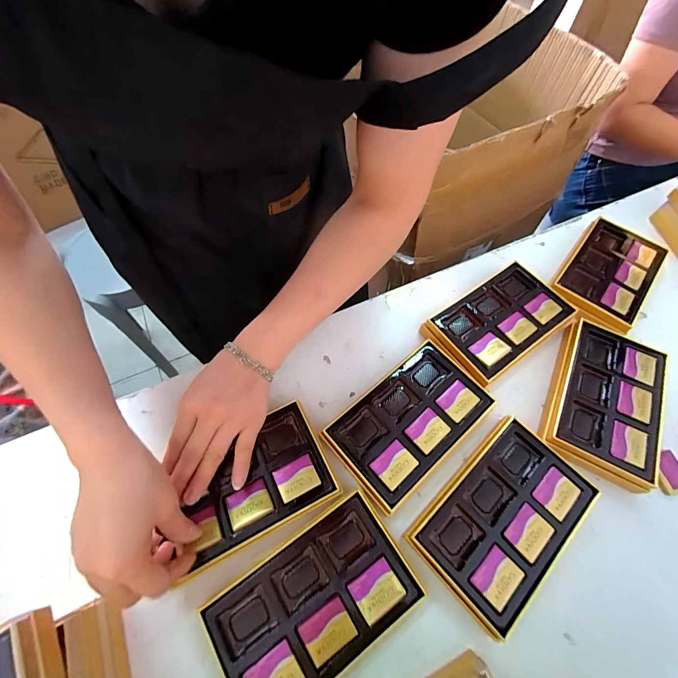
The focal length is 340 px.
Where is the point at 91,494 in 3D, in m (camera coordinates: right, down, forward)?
(-0.174, 0.109, 0.238)

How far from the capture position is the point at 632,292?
43.5cm

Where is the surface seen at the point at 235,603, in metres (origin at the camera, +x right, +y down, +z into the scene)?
(-0.086, 0.220, 0.282)

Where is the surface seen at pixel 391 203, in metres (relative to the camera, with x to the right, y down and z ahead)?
(0.044, -0.115, 0.285)

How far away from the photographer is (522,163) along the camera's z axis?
0.587 meters

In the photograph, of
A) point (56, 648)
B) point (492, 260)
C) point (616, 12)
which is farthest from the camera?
point (616, 12)

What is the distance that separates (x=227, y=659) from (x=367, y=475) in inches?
6.90

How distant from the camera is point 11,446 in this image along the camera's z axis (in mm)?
364

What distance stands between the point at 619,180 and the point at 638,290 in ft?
1.748

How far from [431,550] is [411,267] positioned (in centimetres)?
48.2

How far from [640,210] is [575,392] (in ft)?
1.385

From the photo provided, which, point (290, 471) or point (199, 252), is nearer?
point (290, 471)

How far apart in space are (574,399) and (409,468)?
0.204 meters

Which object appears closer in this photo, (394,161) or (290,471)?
(394,161)

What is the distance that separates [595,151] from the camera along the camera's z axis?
0.827 metres

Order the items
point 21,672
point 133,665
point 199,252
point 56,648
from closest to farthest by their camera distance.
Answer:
point 21,672 < point 56,648 < point 133,665 < point 199,252

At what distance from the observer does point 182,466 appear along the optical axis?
0.309 m

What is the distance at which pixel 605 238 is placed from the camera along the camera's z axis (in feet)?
1.635

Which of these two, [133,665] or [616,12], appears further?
[616,12]

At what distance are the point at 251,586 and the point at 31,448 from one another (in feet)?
0.944

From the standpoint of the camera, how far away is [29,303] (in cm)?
25.8

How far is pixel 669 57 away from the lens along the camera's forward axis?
62.9 centimetres

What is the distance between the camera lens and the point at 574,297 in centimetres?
43.2
